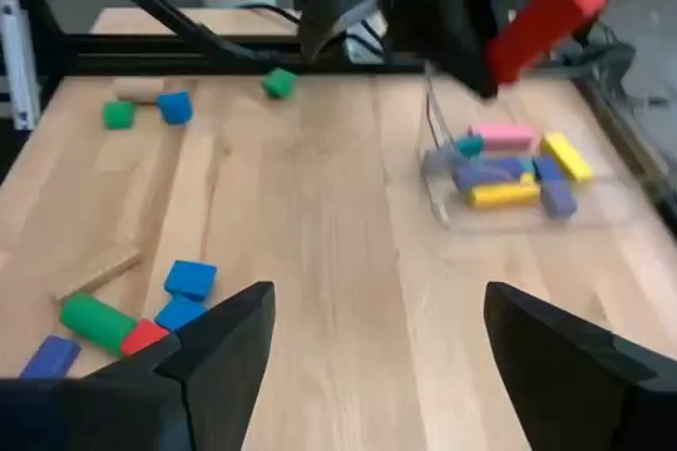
1. Edge to edge, how wide is the green block located at 93,318? I need it in mm. No need to be exact.
29 millimeters
2. What depth does the camera see the red bar block located at 549,19 at? I need it in mm. No need to be exact.
203 millimeters
3. Let me know the depth of the green block located at 93,318. I need it in mm. No need to be exact.
323 millimeters
